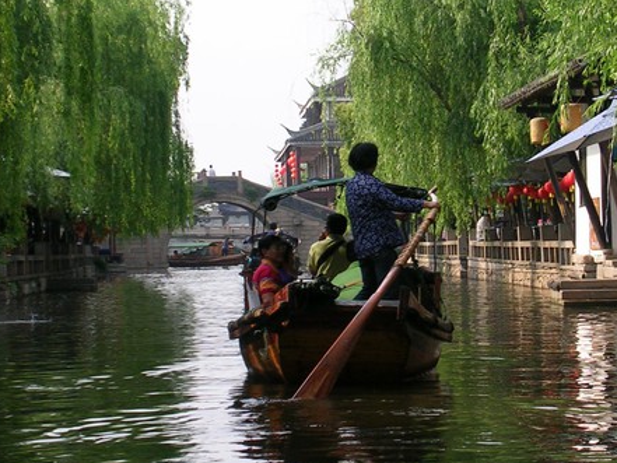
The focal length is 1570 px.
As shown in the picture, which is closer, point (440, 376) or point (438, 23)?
point (440, 376)

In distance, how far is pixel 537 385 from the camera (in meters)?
12.1

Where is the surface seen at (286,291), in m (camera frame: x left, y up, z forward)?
(0.16, -0.44, 11.65)

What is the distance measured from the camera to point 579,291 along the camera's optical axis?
2384cm

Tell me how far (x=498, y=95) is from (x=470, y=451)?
923 inches

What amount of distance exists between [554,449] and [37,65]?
16.2 metres

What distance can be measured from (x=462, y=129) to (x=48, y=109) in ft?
31.5

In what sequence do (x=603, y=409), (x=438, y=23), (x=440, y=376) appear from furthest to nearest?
1. (x=438, y=23)
2. (x=440, y=376)
3. (x=603, y=409)

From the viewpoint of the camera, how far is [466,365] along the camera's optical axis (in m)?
14.2

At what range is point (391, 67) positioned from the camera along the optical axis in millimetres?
33386

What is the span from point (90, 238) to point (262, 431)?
51062mm

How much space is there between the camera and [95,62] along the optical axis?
24.5 m

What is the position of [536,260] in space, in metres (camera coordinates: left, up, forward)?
(-5.08, -0.66, 34.92)

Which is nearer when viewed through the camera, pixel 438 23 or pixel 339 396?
pixel 339 396

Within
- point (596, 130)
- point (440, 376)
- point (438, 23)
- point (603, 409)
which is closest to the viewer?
point (603, 409)

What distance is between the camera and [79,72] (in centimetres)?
2403

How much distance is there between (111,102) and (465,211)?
843cm

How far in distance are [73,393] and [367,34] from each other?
21.7m

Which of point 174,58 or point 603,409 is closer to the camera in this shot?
point 603,409

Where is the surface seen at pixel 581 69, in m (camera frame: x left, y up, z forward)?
(-4.29, 2.55, 24.54)

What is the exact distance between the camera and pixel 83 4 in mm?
23797

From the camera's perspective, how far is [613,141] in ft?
68.7

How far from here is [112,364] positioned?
15.5 metres
